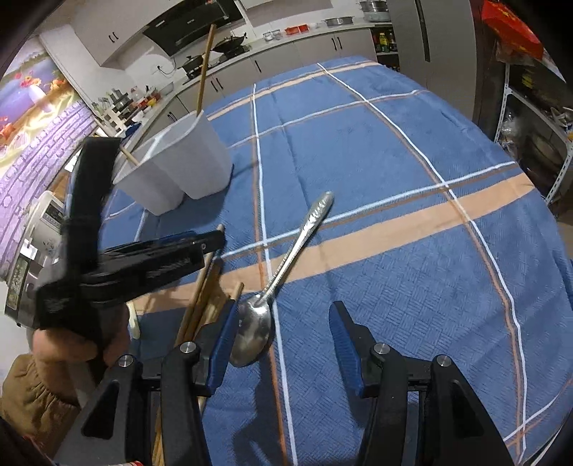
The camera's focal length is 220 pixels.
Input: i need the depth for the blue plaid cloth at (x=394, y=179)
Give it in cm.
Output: about 18.5 centimetres
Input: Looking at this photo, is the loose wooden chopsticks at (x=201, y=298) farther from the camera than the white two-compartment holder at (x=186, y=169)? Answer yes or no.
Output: no
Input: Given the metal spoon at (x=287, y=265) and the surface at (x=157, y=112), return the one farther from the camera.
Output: the surface at (x=157, y=112)
